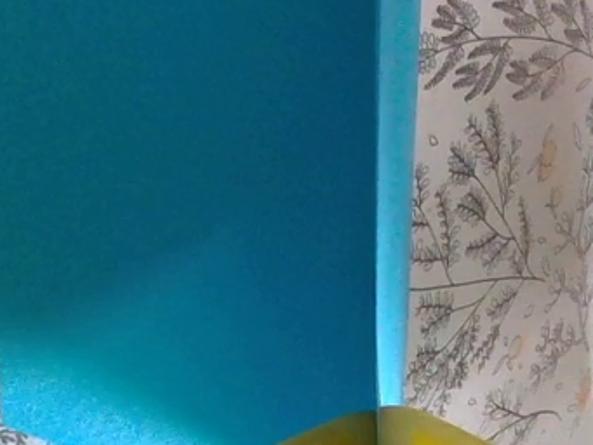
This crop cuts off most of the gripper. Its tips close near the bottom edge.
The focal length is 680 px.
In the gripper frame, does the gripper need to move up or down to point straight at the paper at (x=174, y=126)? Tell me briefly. It's up.
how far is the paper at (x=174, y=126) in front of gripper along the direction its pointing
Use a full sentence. The axial distance from the jaws to the paper at (x=174, y=126) is 0.017 metres.
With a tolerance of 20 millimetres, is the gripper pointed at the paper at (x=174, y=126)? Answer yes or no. No
